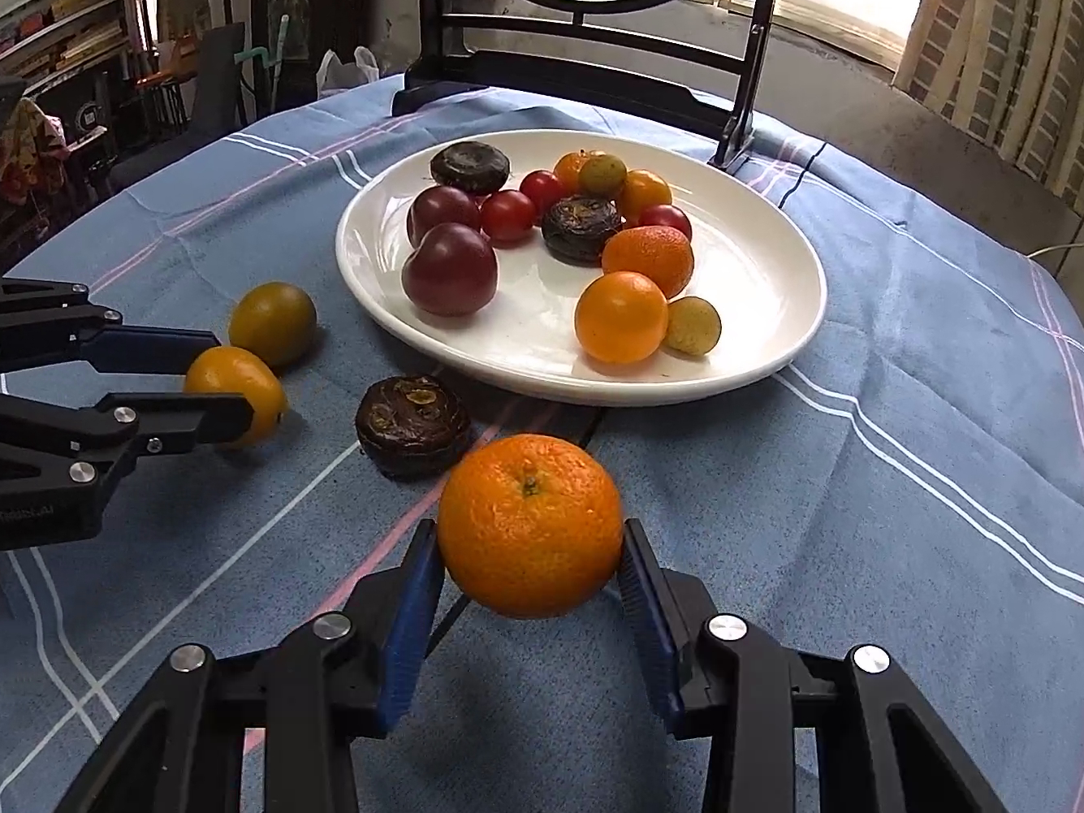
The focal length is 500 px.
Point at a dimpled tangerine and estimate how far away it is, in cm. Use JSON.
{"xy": [529, 526], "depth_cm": 10.2}
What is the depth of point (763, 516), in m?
0.169
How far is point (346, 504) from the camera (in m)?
0.168
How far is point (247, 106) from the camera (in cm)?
154.6
